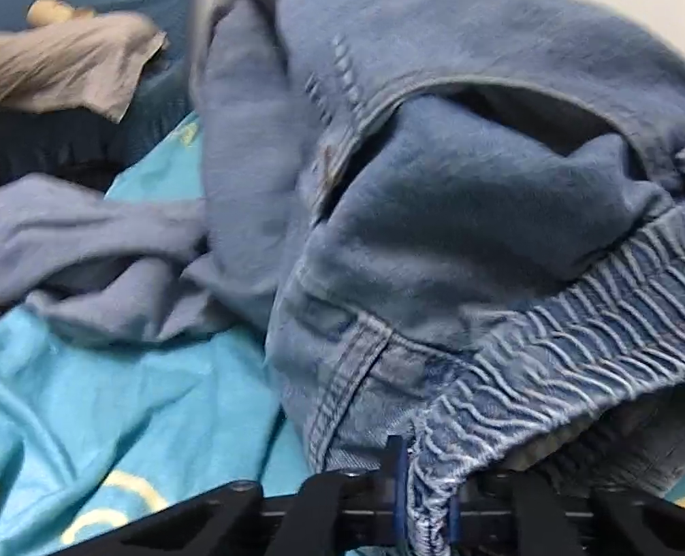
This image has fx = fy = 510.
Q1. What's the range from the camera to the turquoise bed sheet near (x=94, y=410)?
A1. Somewhere near 9.1 inches.

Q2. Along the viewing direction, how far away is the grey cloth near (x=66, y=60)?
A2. That's 28.1 inches.

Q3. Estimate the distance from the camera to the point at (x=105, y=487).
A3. Roughly 7.4 inches from the viewpoint.

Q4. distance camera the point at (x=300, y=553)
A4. Somewhere near 2.7 inches.

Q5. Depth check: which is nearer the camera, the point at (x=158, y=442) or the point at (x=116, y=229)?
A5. The point at (x=158, y=442), it seems.

